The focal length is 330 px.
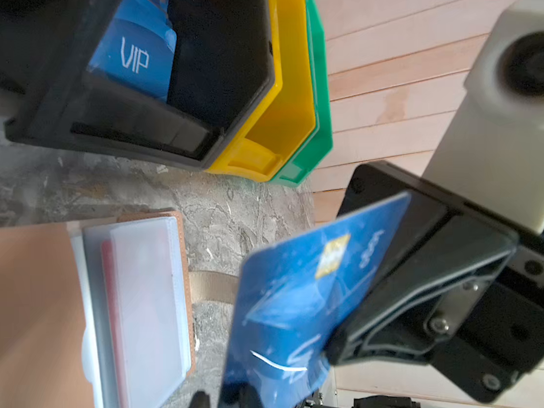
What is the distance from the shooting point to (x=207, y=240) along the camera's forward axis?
0.26m

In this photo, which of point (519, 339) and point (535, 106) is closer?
point (535, 106)

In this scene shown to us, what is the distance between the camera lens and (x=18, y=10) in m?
0.11

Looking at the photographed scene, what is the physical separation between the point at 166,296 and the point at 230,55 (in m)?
0.14

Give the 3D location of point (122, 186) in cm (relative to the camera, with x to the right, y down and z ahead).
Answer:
(-8.5, -0.9, 17.6)

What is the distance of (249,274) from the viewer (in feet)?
0.24

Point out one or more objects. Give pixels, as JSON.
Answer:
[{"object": "card holder", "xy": [23, 337]}]

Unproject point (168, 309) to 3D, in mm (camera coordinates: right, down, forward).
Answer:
(-63, 59, 186)

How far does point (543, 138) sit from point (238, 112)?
0.434 feet

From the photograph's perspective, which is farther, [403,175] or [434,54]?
[434,54]

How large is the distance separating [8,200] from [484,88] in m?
0.19

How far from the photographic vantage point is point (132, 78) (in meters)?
0.17

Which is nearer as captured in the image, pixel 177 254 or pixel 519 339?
pixel 519 339

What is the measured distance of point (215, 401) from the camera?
9.89 inches

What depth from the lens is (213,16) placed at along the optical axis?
0.646 feet

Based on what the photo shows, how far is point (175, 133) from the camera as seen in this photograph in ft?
0.53

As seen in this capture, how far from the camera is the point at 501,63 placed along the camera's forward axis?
13.3 cm

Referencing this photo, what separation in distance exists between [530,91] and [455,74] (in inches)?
26.48
